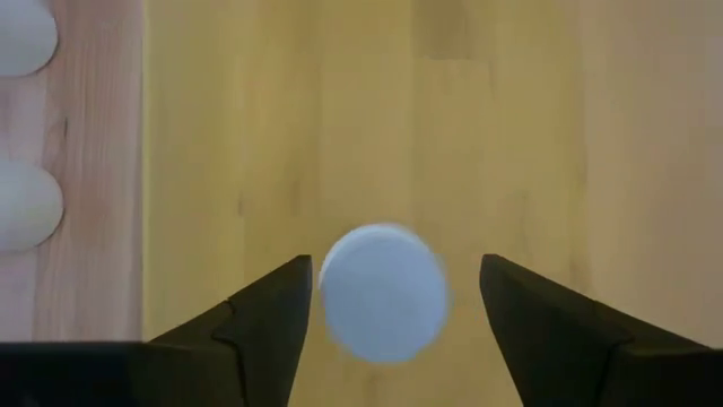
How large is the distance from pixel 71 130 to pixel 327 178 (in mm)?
126

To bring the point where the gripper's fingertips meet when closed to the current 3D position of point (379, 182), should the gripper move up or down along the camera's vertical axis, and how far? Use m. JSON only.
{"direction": "up", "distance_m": 0.030}

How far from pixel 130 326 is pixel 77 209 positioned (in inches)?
2.42

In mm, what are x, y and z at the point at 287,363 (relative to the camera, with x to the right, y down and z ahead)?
(-17, 36, 83)

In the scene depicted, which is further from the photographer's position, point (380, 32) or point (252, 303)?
point (380, 32)

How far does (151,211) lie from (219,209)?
33 millimetres

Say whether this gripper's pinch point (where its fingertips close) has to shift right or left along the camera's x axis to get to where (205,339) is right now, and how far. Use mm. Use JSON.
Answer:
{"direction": "left", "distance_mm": 36}

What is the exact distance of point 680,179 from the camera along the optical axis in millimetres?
185

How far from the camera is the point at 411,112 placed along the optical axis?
0.182 metres

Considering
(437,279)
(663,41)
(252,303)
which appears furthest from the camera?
(663,41)

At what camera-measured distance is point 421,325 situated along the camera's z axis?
0.343 feet

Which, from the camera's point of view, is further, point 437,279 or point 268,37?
point 268,37

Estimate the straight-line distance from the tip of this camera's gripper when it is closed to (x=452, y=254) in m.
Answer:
0.078

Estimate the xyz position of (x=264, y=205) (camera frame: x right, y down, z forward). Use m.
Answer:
(-0.048, 0.000, 0.177)

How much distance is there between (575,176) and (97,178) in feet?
0.772

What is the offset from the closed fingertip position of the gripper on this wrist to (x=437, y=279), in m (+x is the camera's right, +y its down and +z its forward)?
(0.011, 0.003, -0.005)

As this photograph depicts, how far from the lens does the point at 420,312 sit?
0.342 ft

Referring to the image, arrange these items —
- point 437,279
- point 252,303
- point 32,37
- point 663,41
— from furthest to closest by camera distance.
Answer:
point 663,41 → point 32,37 → point 437,279 → point 252,303

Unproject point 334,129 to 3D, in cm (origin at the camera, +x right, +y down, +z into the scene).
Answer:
(-1.4, -3.7, 18.0)

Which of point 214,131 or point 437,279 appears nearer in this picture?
point 437,279

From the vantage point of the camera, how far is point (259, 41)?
18.0 cm

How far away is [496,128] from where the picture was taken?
0.601 ft

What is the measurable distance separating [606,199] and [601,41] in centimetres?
8.2

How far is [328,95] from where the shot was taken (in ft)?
0.592

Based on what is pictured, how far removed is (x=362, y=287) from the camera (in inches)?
4.06

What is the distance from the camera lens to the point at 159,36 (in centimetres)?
17.9

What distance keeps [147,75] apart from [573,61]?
0.701 ft
